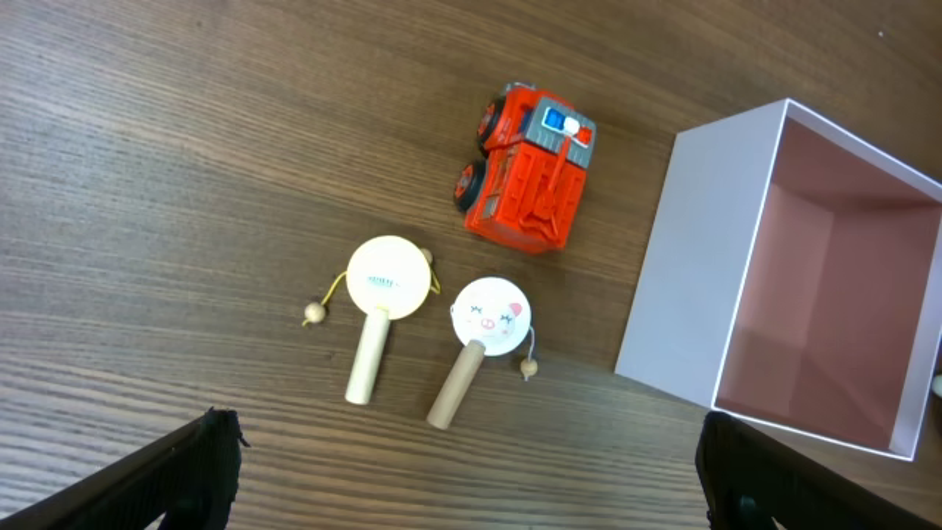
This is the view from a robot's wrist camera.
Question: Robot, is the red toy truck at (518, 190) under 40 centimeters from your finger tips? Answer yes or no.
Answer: Yes

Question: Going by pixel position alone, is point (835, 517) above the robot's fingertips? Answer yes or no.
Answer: No

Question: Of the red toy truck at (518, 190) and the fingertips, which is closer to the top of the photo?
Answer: The red toy truck at (518, 190)

